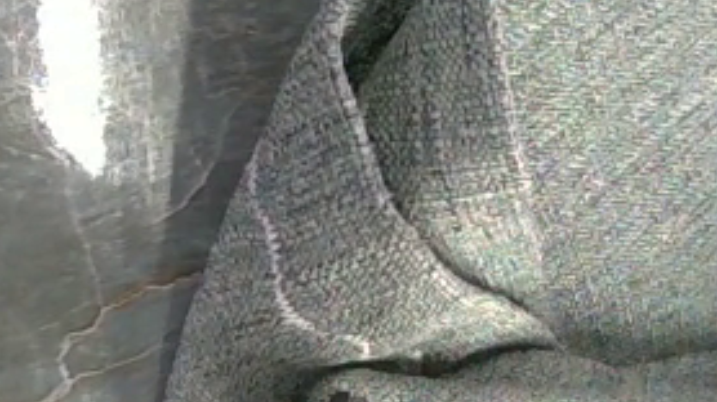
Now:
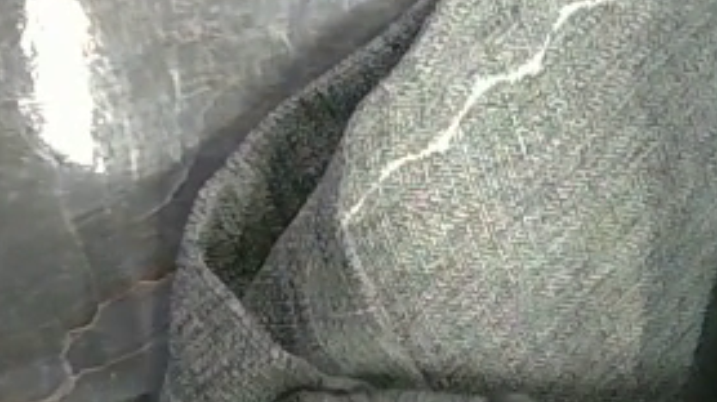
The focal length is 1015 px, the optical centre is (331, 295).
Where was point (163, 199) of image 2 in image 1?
[179, 203]
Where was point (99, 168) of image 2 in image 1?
[113, 169]
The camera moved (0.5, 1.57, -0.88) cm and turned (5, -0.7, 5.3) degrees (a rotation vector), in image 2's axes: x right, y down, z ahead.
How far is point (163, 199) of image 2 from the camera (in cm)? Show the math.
Match in image 1: (179, 203)
Lens distortion: small
Without the rotation = (179, 203) rotated by (-5, 0.7, -5.3) degrees = (188, 306)
Parallax in y = 306 - 199 = 107 px
Pixels from centre = 306 - 295 = 11 px
Depth = (focal length × move down - pixels from centre × move ahead) / parallax = (1015 × 1.57 - 11 × (-0.88)) / 107 = (1593.55 - (-9.68)) / 107 = 1603.23 / 107 = 15.0 cm
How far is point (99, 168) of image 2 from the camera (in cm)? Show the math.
Match in image 1: (113, 169)
Lens distortion: small
Without the rotation = (113, 169) rotated by (-5, 0.7, -5.3) degrees = (121, 278)
Parallax in y = 278 - 168 = 110 px
Pixels from centre = 278 - 295 = -17 px
Depth = (focal length × move down - pixels from centre × move ahead) / parallax = (1015 × 1.57 - (-17) × (-0.88)) / 110 = (1593.55 - 14.96) / 110 = 1578.59 / 110 = 14.4 cm
